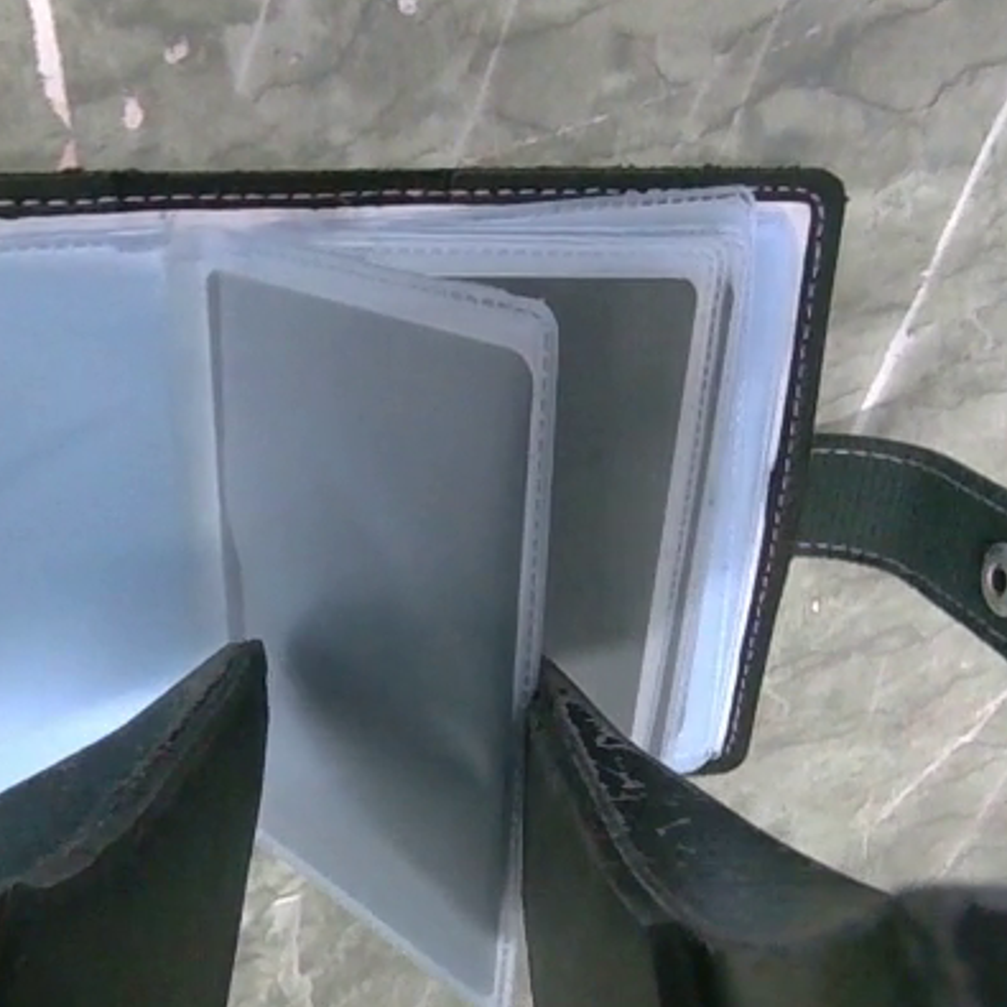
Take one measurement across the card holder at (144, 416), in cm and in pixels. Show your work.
Physical size: about 9.8 cm
Edge pixels: (318, 174), (323, 883)
Size in pixels = sqrt((323 - 318)^2 + (883 - 174)^2) = 709 px
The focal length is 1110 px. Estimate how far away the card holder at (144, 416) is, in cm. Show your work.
Depth = focal length * physical size / size in pixels = 1110 * 9.8 / 709 = 15.3 cm
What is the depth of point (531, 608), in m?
0.122
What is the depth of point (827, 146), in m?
0.156
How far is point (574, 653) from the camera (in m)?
0.163
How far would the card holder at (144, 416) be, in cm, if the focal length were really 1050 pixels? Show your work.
Depth = focal length * physical size / size in pixels = 1050 * 9.8 / 709 = 14.5 cm
